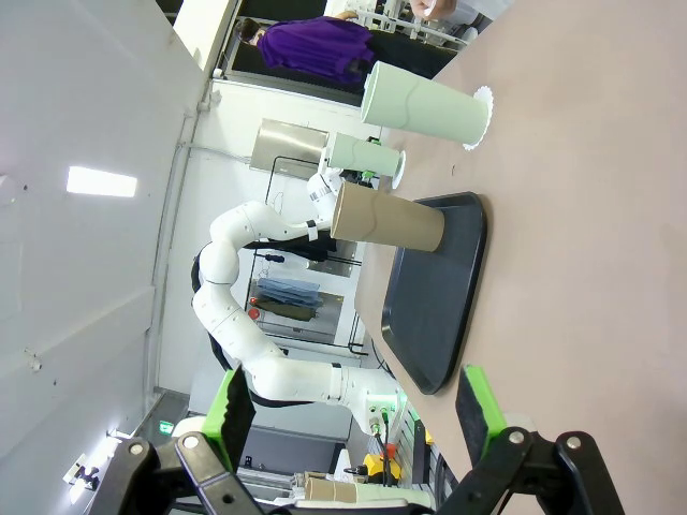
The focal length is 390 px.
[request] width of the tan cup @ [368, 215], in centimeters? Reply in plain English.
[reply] Side to side, the width of the tan cup @ [368, 215] is about 7.1 cm.
